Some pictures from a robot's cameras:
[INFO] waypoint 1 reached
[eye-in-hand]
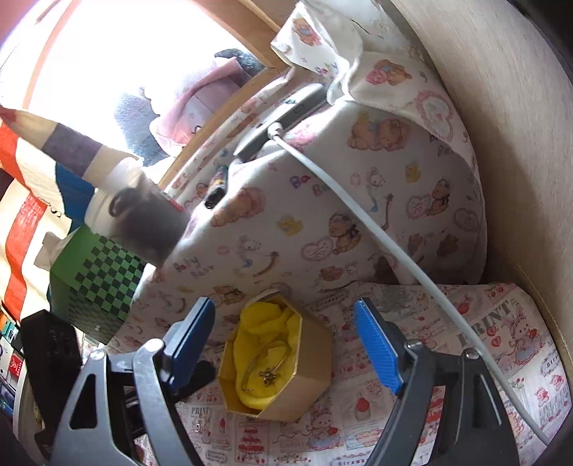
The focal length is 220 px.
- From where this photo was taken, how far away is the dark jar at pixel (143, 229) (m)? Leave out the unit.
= 0.189
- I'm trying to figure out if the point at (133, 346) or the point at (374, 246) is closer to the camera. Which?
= point at (374, 246)
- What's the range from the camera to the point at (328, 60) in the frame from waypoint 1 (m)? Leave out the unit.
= 0.137
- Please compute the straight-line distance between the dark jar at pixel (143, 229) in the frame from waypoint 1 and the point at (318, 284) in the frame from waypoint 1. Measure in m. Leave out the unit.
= 0.189
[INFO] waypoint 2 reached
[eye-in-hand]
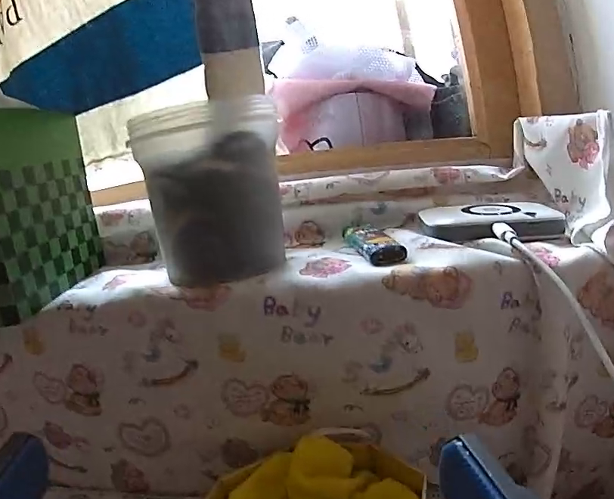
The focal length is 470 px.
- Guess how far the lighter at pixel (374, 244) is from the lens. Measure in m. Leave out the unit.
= 0.268
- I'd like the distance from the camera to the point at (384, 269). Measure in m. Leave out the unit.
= 0.249
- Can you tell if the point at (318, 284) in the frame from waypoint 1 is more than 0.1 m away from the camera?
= yes
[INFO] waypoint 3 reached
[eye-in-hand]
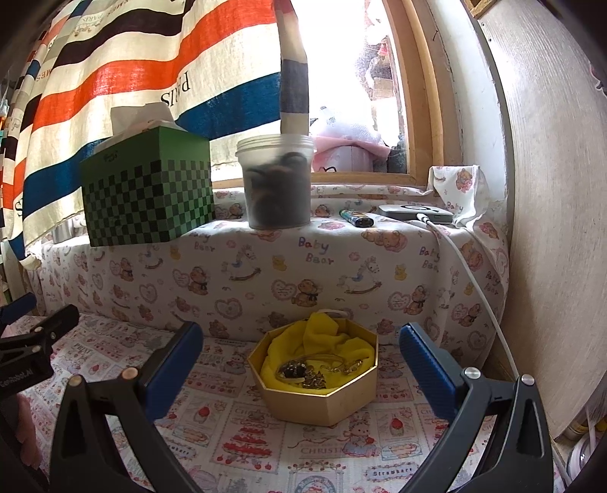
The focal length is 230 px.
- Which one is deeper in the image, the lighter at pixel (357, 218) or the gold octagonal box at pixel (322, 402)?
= lighter
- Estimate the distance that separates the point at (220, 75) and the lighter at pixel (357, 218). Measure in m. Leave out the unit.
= 0.257
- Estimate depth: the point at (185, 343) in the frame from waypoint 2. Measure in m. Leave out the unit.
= 0.253
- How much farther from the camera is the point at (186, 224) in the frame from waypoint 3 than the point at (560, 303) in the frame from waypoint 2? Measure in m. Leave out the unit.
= 0.038
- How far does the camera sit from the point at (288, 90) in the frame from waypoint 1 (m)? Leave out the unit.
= 0.195
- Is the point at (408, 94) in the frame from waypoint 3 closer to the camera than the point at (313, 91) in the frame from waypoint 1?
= no
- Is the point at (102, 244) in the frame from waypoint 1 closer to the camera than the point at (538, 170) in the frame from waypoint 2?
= yes
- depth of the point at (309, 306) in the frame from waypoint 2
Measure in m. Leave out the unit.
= 0.240
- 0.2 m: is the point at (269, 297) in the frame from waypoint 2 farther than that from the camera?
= yes
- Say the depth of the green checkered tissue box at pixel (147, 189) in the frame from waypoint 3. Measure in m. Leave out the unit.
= 0.209
